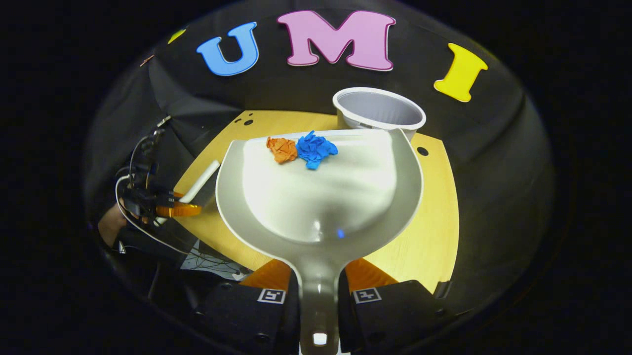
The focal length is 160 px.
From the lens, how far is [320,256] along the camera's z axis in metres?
0.110

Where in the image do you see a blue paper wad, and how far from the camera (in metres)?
(315,148), 0.158 metres

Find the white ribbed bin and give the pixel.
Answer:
[379, 109]

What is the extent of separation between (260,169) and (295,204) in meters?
0.060

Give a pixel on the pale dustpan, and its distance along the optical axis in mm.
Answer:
(321, 197), 147 mm

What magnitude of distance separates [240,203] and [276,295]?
11.2cm

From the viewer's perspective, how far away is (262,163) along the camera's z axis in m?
0.168

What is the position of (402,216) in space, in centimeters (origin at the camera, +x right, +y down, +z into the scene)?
(6.7, 3.1, 10.8)

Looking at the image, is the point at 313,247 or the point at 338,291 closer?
the point at 338,291

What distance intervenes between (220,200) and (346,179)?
0.122 metres

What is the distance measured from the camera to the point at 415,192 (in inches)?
4.37

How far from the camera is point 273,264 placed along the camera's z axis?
0.101m

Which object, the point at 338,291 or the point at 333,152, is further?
the point at 333,152

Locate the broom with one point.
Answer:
(199, 181)

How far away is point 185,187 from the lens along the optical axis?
362mm

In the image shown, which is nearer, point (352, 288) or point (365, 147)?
point (352, 288)

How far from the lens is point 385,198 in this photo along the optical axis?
0.137 meters

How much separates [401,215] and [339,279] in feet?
0.237

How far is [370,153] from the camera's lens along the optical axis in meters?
0.154

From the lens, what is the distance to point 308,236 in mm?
134

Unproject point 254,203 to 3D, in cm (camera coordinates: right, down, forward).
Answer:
(-6.5, 2.6, 15.2)

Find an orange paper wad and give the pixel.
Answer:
(282, 149)
